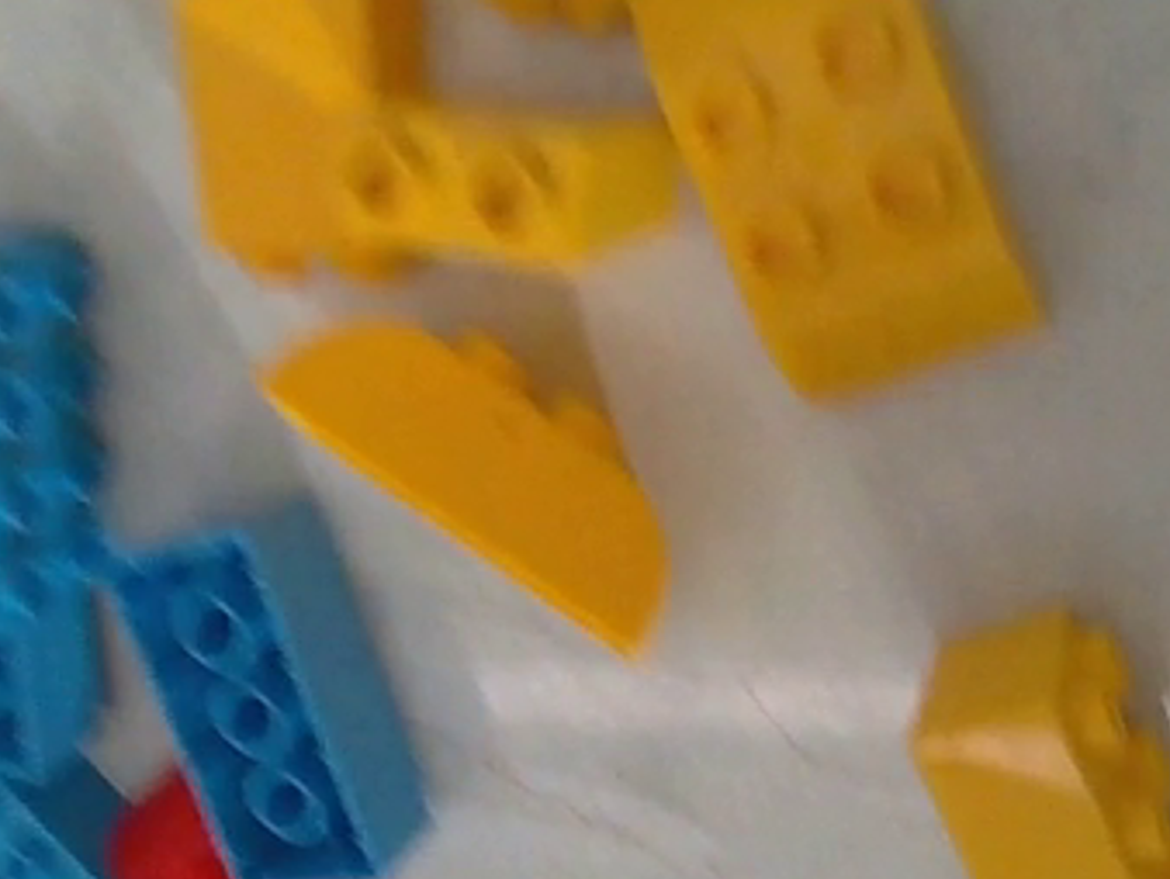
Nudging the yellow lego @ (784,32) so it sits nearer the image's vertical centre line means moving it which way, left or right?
Left
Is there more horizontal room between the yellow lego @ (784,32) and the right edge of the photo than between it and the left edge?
No
